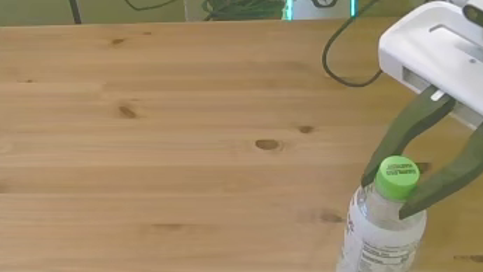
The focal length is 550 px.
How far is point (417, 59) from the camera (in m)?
0.464
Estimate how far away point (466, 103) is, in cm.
43.0
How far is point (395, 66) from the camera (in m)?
0.483
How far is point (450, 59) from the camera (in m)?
0.456
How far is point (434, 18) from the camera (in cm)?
48.8
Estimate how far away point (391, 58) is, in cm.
48.0
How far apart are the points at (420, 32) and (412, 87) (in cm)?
4.9
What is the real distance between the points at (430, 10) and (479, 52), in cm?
5.8
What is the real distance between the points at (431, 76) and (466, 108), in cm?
3.8
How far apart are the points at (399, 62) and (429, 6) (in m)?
0.062
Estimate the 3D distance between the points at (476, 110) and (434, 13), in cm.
10.3
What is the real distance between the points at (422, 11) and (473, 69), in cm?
7.4
